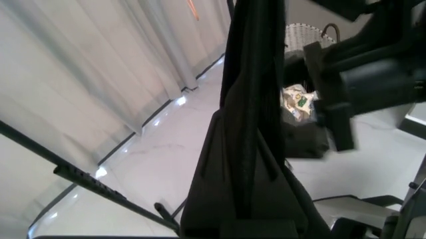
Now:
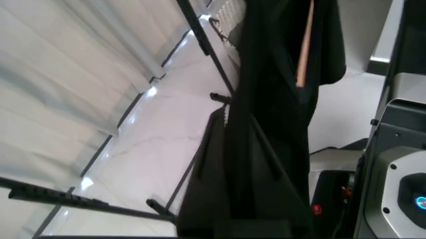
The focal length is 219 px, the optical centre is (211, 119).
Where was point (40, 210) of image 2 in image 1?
[54, 187]
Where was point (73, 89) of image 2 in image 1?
[113, 83]
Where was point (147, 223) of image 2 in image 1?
[150, 226]
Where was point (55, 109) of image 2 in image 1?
[93, 98]
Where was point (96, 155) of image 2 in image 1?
[116, 148]
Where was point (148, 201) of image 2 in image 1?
[156, 204]
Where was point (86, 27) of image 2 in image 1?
[139, 31]
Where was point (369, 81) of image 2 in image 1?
[400, 138]
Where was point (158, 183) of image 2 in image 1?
[169, 189]
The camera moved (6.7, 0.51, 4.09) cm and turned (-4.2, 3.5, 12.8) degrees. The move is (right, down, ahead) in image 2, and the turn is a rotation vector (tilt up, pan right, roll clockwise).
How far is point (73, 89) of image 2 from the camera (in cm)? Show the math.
In image 1: (113, 83)
Lens distortion: small
Corrected for the turn = (113, 83) rotated by (4.2, -3.5, -12.8) degrees = (88, 90)
Parallax in x = 88 - 73 = 15 px
Pixels from centre = 88 - 211 = -123 px
Depth = (focal length × move right - pixels from centre × move ahead) / parallax = (219 × 6.7 - (-123) × 4.09) / 15 = (1467.3 - (-503.07)) / 15 = 1970.37 / 15 = 131.4 cm
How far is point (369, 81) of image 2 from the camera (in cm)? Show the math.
In image 1: (400, 138)
Lens distortion: small
Corrected for the turn = (400, 138) rotated by (4.2, -3.5, -12.8) degrees = (376, 83)
Parallax in x = 376 - 369 = 7 px, too small to triangulate
Depth ≈ 107.3 cm
